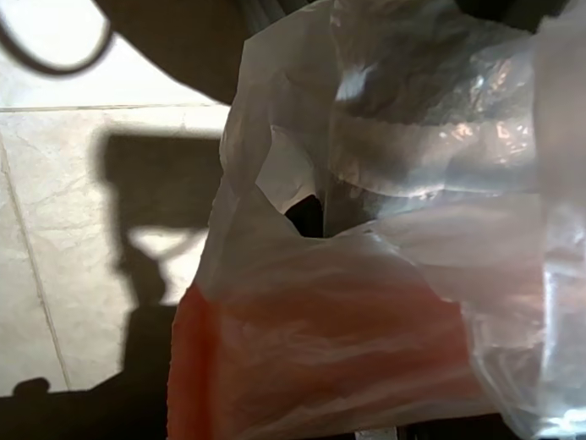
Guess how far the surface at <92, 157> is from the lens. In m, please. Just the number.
0.379
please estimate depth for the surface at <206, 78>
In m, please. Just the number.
0.362
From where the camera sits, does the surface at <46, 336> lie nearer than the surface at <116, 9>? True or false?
False.
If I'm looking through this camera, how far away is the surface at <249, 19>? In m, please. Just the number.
0.347
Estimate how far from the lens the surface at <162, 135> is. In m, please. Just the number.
0.380
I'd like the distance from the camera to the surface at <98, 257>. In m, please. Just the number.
0.436
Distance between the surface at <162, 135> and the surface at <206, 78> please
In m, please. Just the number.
0.051
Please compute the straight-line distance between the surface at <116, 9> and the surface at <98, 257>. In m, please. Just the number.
0.194
